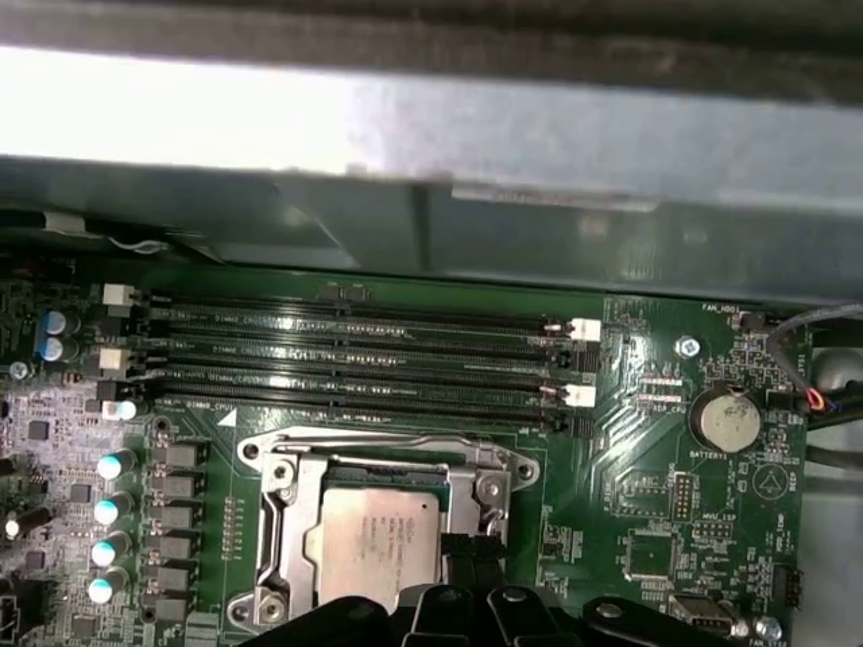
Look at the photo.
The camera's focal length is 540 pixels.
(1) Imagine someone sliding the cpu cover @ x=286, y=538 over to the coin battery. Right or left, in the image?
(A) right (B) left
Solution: (A) right
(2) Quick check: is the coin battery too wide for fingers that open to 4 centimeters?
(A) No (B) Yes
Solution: (A) No
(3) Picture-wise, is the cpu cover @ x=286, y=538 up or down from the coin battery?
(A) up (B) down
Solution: (B) down
